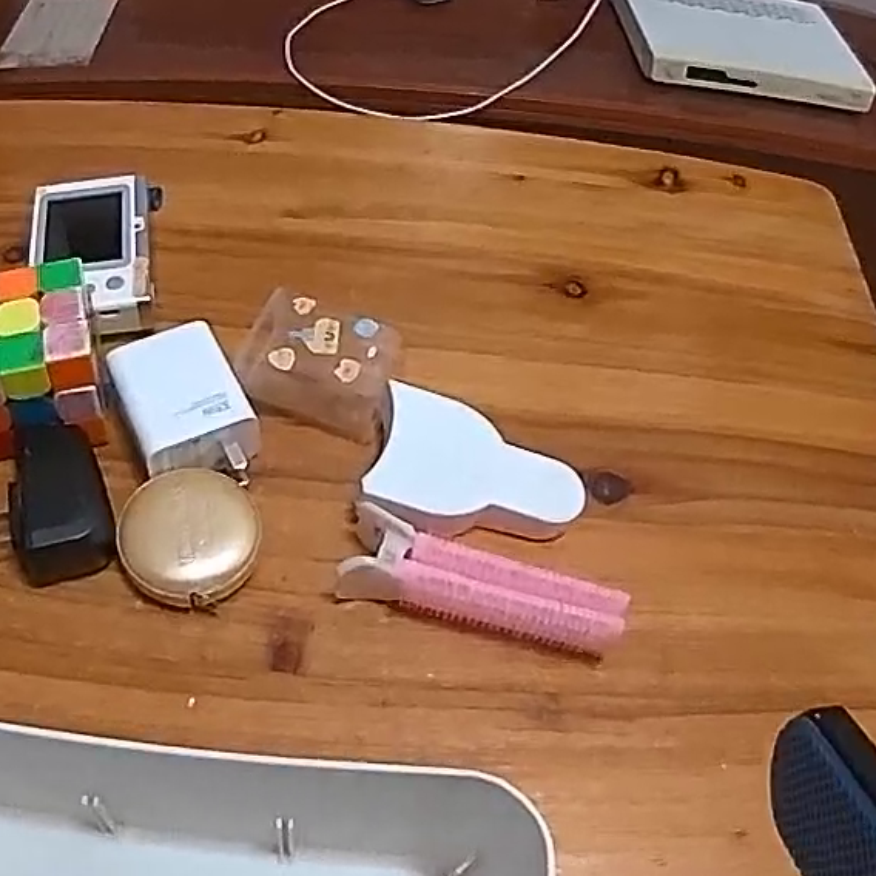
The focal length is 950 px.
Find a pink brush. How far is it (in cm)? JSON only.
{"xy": [414, 569], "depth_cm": 32.8}
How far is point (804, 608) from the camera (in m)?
0.35
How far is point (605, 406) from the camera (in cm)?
40.5
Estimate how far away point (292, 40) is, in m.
1.06
